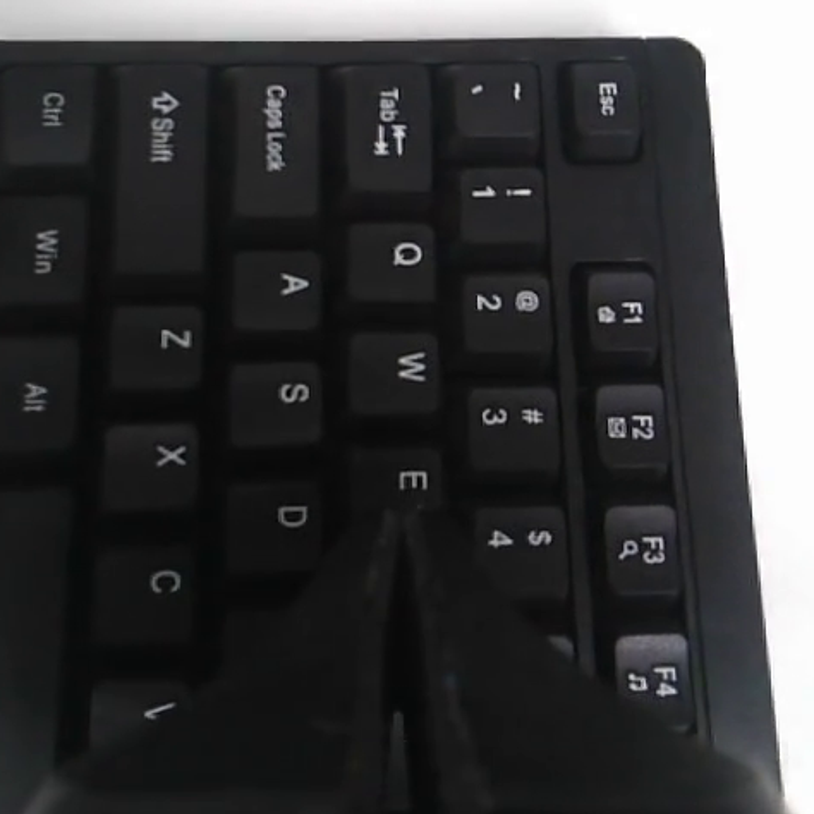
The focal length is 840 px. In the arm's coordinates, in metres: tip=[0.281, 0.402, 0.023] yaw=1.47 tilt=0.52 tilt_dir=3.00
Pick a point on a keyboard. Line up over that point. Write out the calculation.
Keyboard: pixel (236, 299)
Going straight down, the gripper lands at: (396, 610)
Error right in the image ≈ -0.027 m
Error up in the image ≈ 0.049 m
Image right, in the arm's axes = (cos(yaw), sin(yaw)) = (cos(1.47), sin(1.47)) = (0.101, 0.995)
Image up, in the arm's axes = (-sin(yaw), cos(yaw)) = (-0.995, 0.101)
Move = error right × image right + error up × image up = -0.027 × (0.101, 0.995) + 0.049 × (-0.995, 0.101) = (-0.051, -0.022) m
Target = tip + move = (0.281, 0.402) + (-0.051, -0.022) = (0.230, 0.380) m
Length of the move = √((-0.051)² + (-0.022)²) = 0.056 m
Lined up to begin with (within 0.02 m)? 0.056 ≥ 0.02, so no
